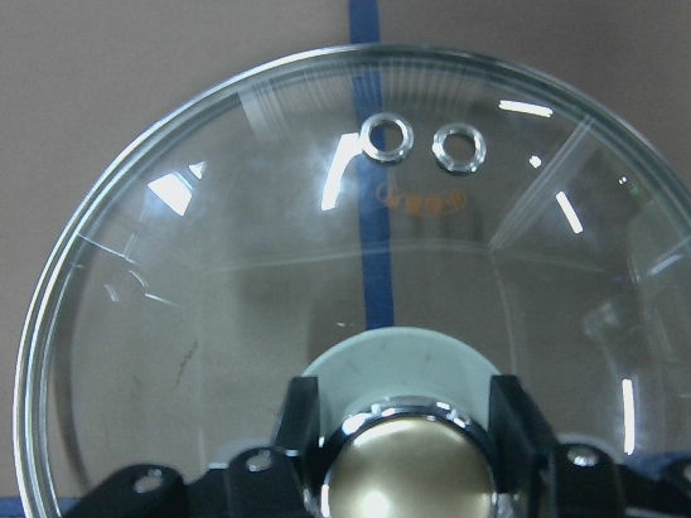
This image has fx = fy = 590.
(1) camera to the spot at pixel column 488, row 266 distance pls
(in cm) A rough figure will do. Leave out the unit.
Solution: 20
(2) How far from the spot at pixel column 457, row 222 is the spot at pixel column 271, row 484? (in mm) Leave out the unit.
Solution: 116
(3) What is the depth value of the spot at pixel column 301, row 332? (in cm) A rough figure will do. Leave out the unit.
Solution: 20
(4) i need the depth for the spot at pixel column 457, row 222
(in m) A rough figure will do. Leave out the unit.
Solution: 0.19
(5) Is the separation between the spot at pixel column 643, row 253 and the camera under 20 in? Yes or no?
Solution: Yes
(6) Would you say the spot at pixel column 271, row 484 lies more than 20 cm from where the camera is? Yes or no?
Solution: No
